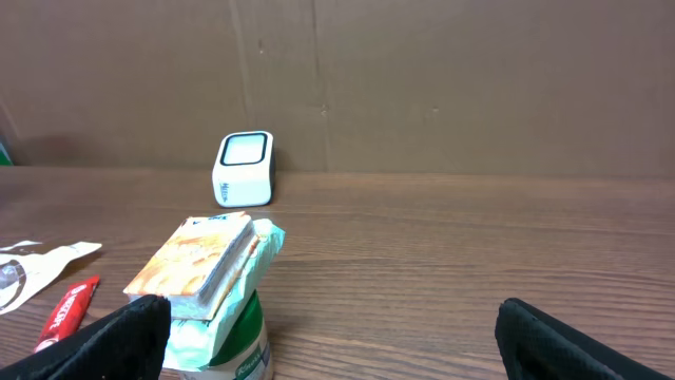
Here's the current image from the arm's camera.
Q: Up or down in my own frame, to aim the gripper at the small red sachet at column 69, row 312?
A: Down
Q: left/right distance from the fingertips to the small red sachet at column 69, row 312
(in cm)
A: Left by 26.9 centimeters
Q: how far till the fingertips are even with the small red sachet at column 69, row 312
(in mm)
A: Roughly 186 millimeters
